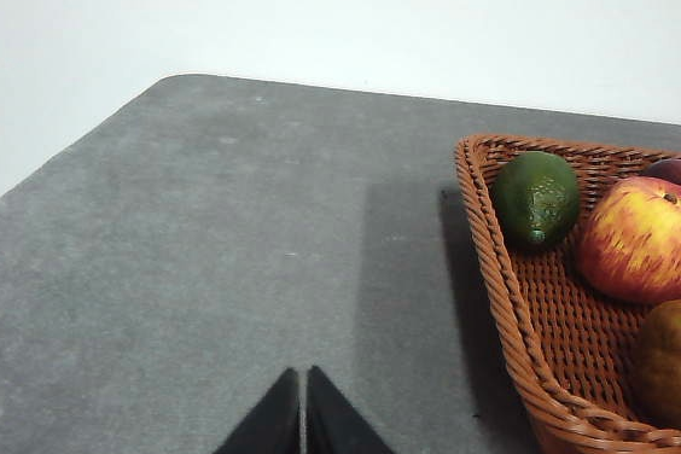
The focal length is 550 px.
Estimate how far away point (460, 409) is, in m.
0.27
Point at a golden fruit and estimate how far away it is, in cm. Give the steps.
Pixel: (661, 362)
Edge pixels: (655, 307), (655, 419)
Size in pixels = 419 - 307 = 112 px
Actual size ≈ 5.3 cm
Distance = focal length * actual size / size in pixels = 550 * 5.3 / 112 = 26.0 cm
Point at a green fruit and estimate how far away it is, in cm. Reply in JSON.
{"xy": [536, 197], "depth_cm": 35.5}
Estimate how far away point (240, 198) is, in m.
0.44
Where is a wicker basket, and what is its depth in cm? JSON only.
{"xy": [518, 312], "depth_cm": 23.9}
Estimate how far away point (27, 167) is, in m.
0.80
